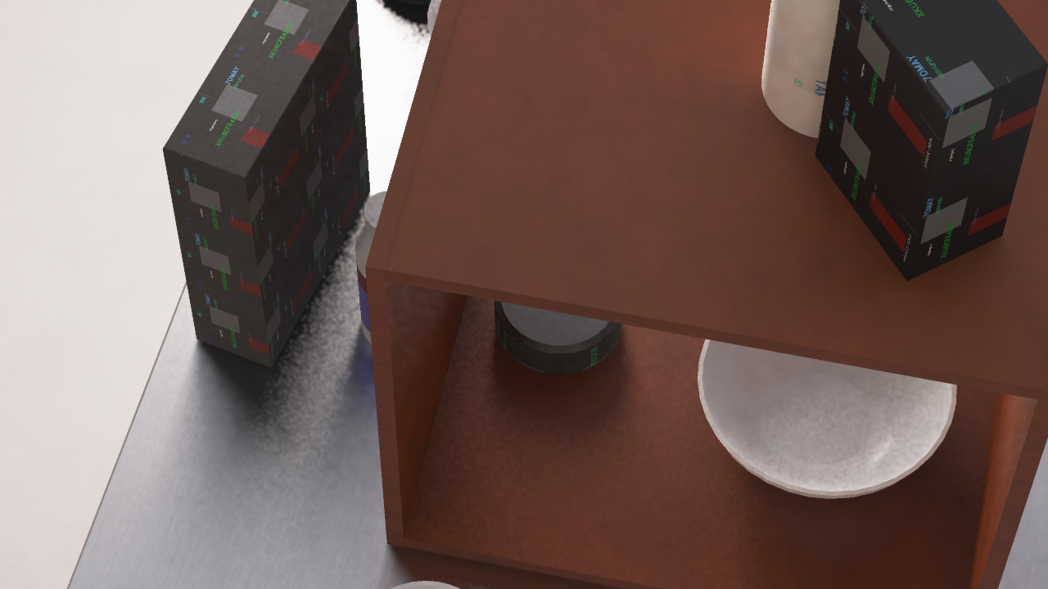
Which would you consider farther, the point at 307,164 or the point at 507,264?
the point at 307,164

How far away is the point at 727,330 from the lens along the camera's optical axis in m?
1.530

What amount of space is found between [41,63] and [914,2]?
4.892ft

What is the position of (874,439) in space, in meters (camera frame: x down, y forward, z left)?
(0.095, 1.855, -0.228)

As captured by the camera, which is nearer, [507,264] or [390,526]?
[507,264]

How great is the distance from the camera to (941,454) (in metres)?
1.854

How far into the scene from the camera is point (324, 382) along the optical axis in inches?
74.56

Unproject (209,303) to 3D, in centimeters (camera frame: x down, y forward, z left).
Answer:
(0.6, 186.1, 20.6)

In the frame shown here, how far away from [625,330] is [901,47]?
20.01 inches

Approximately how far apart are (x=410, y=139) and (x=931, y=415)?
0.438 m

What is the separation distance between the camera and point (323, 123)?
1.818 m

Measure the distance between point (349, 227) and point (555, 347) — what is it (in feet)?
0.623

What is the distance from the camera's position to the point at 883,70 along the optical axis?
145.8cm

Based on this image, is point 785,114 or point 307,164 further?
point 307,164

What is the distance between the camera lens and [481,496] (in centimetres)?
183.6

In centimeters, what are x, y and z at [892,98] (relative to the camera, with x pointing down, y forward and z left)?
(-10.1, 146.3, -18.9)

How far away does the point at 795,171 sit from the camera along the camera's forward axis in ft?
5.199

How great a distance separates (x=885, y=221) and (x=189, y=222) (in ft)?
1.549

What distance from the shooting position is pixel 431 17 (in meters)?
1.998

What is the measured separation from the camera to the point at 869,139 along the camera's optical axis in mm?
1510

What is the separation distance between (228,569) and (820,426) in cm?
39.5
